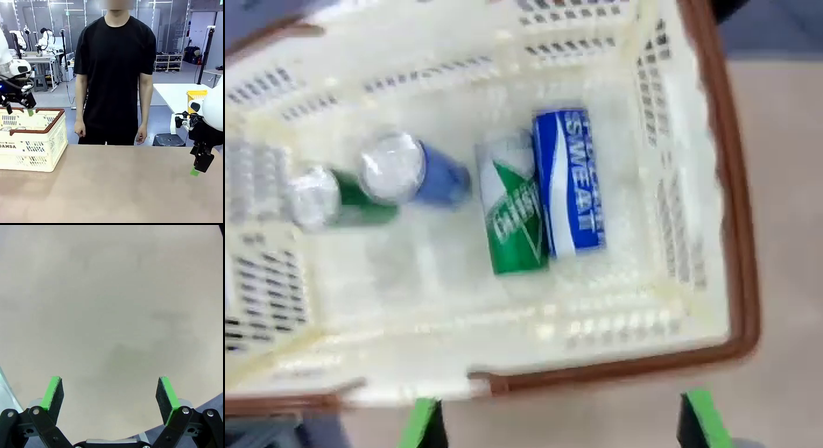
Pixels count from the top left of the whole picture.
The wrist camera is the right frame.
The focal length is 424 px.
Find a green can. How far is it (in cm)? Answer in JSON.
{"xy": [512, 204], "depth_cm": 34.7}
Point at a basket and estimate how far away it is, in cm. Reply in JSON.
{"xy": [704, 233], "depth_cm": 23.0}
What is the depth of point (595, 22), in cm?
27.5
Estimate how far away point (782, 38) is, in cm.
109.7
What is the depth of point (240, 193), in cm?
29.4
